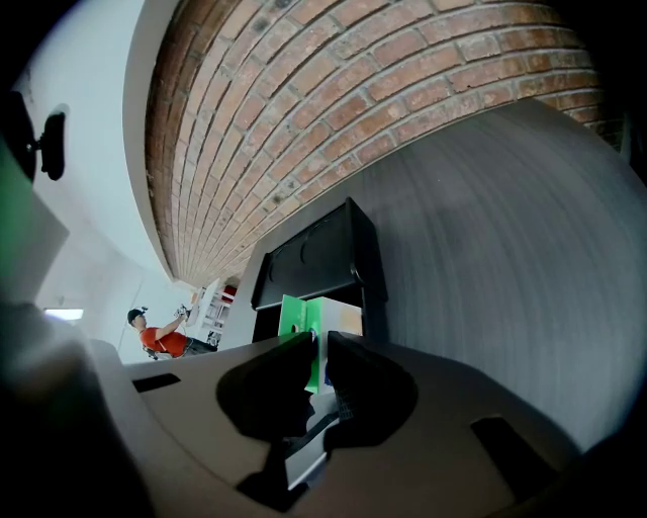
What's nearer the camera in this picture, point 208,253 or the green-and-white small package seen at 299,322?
green-and-white small package seen at 299,322

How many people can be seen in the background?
One

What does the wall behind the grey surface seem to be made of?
Reddish-brown bricks

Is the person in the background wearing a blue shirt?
No, the shirt is orange-red.

